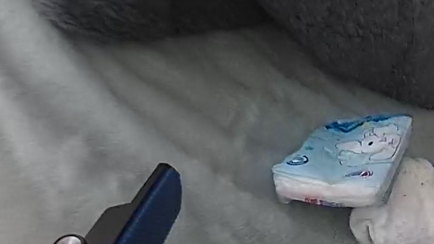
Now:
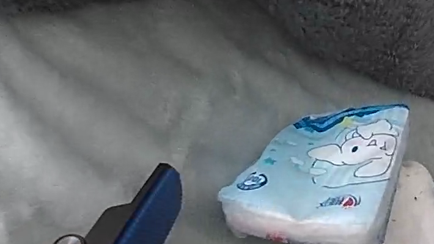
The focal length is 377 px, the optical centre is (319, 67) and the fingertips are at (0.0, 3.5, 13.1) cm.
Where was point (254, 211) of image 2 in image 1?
[299, 179]
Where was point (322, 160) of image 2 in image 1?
[346, 151]
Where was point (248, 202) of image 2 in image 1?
[294, 173]
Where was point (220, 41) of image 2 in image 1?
[265, 65]
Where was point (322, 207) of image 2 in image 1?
[347, 177]
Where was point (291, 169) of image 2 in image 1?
[324, 154]
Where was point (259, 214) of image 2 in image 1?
[302, 181]
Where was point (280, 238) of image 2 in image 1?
[315, 200]
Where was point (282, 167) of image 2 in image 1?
[317, 152]
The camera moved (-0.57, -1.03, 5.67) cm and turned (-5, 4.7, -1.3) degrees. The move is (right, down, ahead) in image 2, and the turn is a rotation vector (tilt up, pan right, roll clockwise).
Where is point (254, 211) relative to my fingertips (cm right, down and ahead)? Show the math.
Match in image 1: (299, 179)
Lens distortion: significant, but it mostly cancels in the depth
Without the rotation = (299, 179) rotated by (5, -4.7, 1.3) degrees = (266, 144)
Parallax in y = 144 - 211 = -67 px
Pixels from centre = 144 - 67 = 77 px
Depth = (focal length * move down - pixels from centre * move ahead) / parallax = (377 * (-1.03) - 77 * 5.67) / (-67) = (-388.31 - 436.59) / (-67) = -824.9 / (-67) = 12.3 cm
Right of the camera ≈ -2.3 cm
Down from the camera ≈ 5.0 cm
Offset = (right, down, depth) - fingertips = (-2.3, 5.0, 12.3) - (0.0, 3.5, 13.1) = (-2.3, 1.5, -0.8) cm
Between the fingers? maybe
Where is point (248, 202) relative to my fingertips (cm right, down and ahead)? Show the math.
Match in image 1: (294, 173)
Lens distortion: significant, but it mostly cancels in the depth
Without the rotation = (294, 173) rotated by (5, -4.7, 1.3) degrees = (262, 138)
Parallax in y = 138 - 202 = -64 px
Pixels from centre = 138 - 67 = 71 px
Depth = (focal length * move down - pixels from centre * move ahead) / parallax = (377 * (-1.03) - 71 * 5.67) / (-64) = (-388.31 - 402.57) / (-64) = -790.88 / (-64) = 12.4 cm
Right of the camera ≈ -2.5 cm
Down from the camera ≈ 4.7 cm
Offset = (right, down, depth) - fingertips = (-2.5, 4.7, 12.4) - (0.0, 3.5, 13.1) = (-2.5, 1.2, -0.7) cm
Between the fingers? maybe
